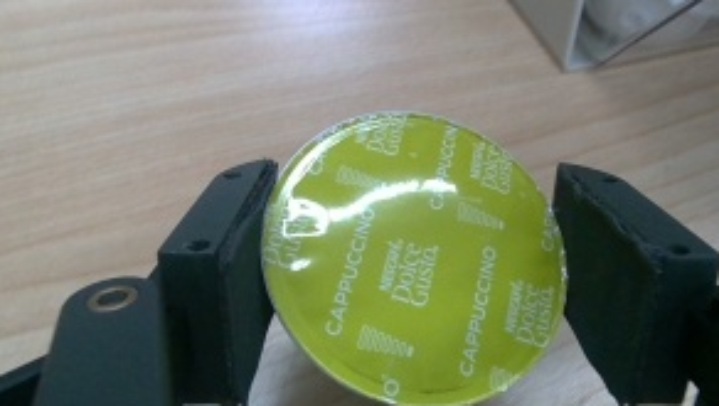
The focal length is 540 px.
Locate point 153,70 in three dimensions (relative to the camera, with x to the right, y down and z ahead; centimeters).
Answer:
(-7.1, -4.6, 18.8)

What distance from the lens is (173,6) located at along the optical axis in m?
0.209

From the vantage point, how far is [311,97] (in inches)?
7.16

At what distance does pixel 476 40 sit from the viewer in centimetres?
20.0

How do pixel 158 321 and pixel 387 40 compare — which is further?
pixel 387 40

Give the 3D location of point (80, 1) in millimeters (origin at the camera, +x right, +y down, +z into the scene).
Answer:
(-107, -77, 210)

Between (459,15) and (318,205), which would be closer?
(318,205)

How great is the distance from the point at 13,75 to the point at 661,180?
0.709 feet

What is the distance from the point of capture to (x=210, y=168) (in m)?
0.164

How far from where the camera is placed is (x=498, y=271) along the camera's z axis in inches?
3.24

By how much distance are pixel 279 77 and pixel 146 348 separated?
0.139 m

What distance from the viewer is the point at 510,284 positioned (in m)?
0.082

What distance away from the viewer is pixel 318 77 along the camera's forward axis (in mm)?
187

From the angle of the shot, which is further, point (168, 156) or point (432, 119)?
point (168, 156)

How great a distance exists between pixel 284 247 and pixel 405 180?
22 mm

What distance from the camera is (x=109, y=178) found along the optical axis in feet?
0.531

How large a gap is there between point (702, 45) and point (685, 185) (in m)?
0.074

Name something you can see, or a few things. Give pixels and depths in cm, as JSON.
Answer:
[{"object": "round green foil-lidded coffee capsule", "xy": [414, 257], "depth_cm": 8.1}]
